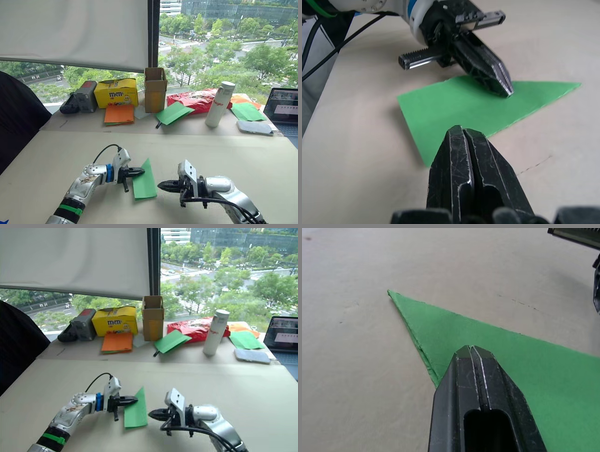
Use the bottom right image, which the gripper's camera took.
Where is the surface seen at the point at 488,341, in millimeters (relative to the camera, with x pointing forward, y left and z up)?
(110, -21, -1)

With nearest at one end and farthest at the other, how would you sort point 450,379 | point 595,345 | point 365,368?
1. point 450,379
2. point 365,368
3. point 595,345

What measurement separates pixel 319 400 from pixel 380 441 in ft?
0.103

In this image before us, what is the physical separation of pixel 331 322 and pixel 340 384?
0.038 m

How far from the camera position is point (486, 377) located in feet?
0.216

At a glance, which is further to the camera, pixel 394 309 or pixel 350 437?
pixel 394 309

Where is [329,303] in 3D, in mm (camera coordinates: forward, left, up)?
(114, 70, 21)

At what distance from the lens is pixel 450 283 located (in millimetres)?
142

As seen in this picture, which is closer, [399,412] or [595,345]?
[399,412]

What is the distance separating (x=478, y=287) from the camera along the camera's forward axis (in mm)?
144

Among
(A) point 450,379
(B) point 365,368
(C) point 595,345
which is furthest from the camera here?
(C) point 595,345

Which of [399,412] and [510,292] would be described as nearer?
[399,412]

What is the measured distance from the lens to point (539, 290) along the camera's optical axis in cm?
15.3

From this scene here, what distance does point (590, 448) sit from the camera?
3.33 inches

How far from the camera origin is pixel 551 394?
0.320ft

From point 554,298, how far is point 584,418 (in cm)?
9.2

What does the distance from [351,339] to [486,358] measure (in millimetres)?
71

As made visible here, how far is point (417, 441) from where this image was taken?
0.258 ft

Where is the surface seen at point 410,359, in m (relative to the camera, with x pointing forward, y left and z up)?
(0.100, 0.021, -0.010)

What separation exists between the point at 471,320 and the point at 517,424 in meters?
0.076

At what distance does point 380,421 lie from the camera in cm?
8.1

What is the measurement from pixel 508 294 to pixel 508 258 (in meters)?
0.052

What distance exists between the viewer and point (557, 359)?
0.362 ft
